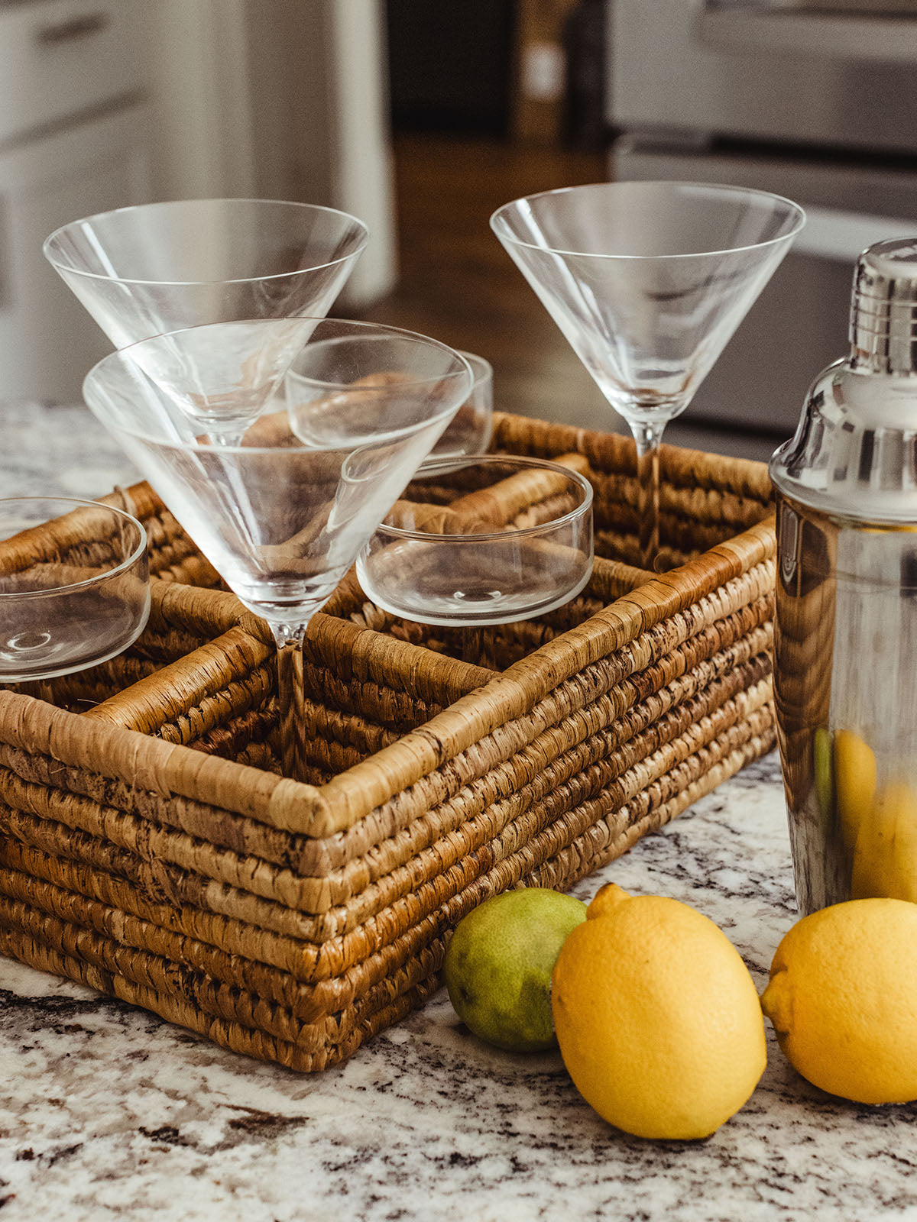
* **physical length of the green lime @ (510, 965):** 4.9 centimetres
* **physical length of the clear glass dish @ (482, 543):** 8.6 centimetres
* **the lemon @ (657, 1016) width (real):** 5.7 centimetres
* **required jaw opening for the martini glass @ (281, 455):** 9.3 centimetres
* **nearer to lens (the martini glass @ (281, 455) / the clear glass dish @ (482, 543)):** the martini glass
